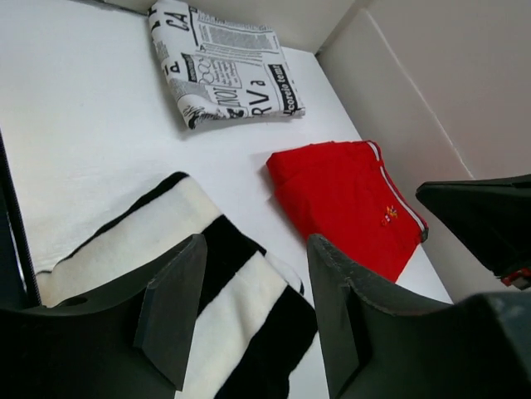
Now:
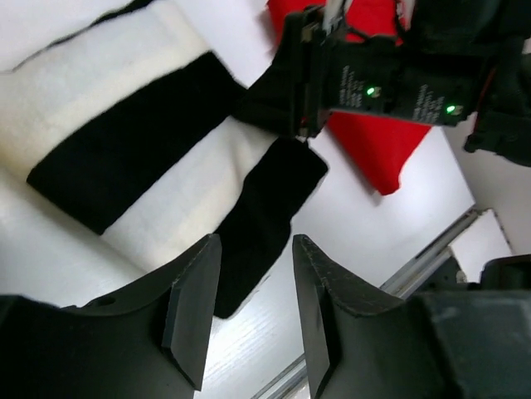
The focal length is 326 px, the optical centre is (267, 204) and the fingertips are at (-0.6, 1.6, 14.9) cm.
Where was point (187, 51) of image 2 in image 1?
[204, 219]
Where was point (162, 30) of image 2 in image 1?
[184, 206]
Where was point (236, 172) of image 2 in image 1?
[243, 331]
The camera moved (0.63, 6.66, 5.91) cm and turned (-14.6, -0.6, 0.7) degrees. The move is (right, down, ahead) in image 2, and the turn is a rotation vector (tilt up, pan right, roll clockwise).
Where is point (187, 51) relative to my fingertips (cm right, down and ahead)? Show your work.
Match in image 1: (204, 219)
Lens distortion: small
Without the rotation = (204, 219) rotated by (14.6, 0.6, -0.7) degrees = (206, 136)
Disparity in y = 136 - 51 = 85 px
Pixels from centre = 136 - 204 = -68 px
Depth = (focal length * move down - pixels from centre * move ahead) / disparity = (326 * 6.66 - (-68) * 5.91) / 85 = (2171.16 - (-401.88)) / 85 = 2573.04 / 85 = 30.3 cm
Right of the camera ≈ -7.5 cm
Down from the camera ≈ -14.3 cm
From the fingertips = (right, down, depth) - fingertips = (-7.5, -14.3, 30.3) - (-0.6, 1.6, 14.9) = (-6.9, -15.9, 15.4) cm
Between the fingers? no
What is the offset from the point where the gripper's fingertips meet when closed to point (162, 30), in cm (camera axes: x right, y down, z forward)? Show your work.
Match in image 1: (184, 206)
Lens distortion: small
Without the rotation = (184, 206) rotated by (14.6, 0.6, -0.7) degrees = (185, 122)
Disparity in y = 122 - 30 = 92 px
Pixels from centre = 122 - 204 = -82 px
Depth = (focal length * move down - pixels from centre * move ahead) / disparity = (326 * 6.66 - (-82) * 5.91) / 92 = (2171.16 - (-484.62)) / 92 = 2655.78 / 92 = 28.9 cm
Right of the camera ≈ -9.5 cm
Down from the camera ≈ -15.6 cm
From the fingertips = (right, down, depth) - fingertips = (-9.5, -15.6, 28.9) - (-0.6, 1.6, 14.9) = (-8.9, -17.2, 14.0) cm
Between the fingers? no
